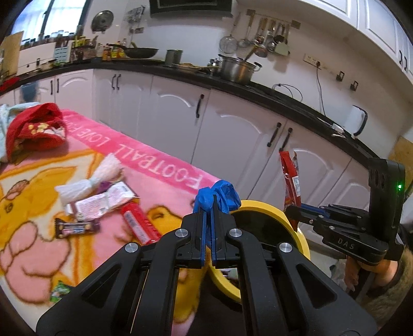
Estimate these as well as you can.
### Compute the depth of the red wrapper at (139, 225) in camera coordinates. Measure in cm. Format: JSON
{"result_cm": 19.5}

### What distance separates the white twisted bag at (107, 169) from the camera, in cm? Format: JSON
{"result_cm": 24.5}

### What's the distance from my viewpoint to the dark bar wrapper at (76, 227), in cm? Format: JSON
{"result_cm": 16.0}

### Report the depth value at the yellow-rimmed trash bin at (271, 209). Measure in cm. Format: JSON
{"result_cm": 39.6}

